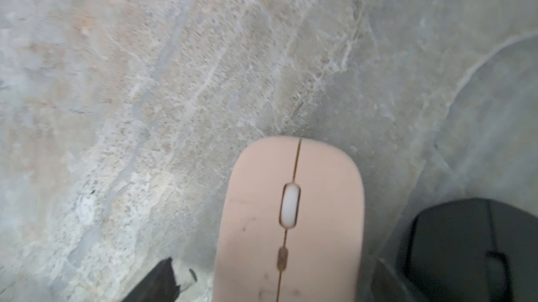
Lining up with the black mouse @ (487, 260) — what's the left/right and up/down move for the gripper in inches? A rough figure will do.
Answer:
3 to the right, 0 up
